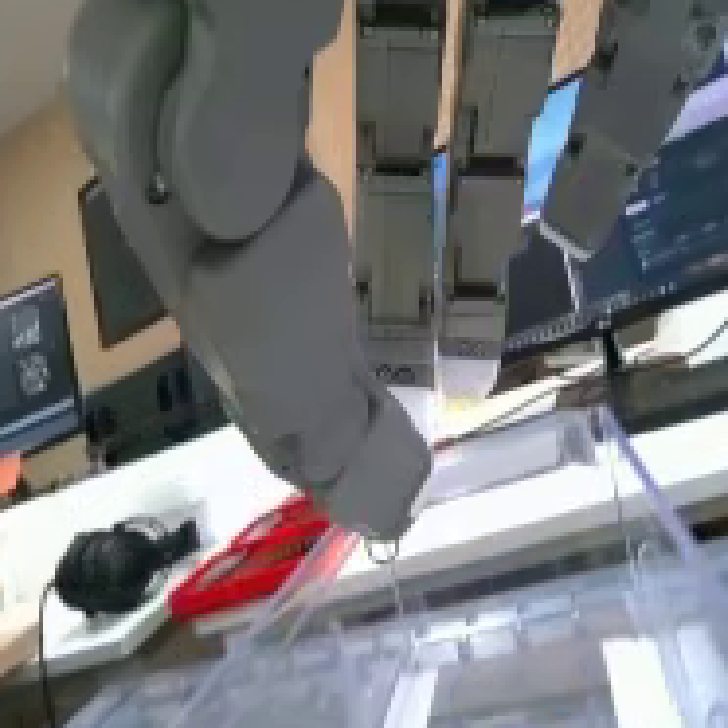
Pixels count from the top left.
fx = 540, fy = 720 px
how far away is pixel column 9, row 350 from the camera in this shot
1382 millimetres.

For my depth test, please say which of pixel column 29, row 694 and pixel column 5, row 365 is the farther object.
Pixel column 5, row 365.

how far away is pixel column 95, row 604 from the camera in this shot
732 millimetres.

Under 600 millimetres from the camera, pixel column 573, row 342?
Nope.

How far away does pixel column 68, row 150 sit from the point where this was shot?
3443 millimetres.

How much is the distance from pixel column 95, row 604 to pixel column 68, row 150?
3378 millimetres.

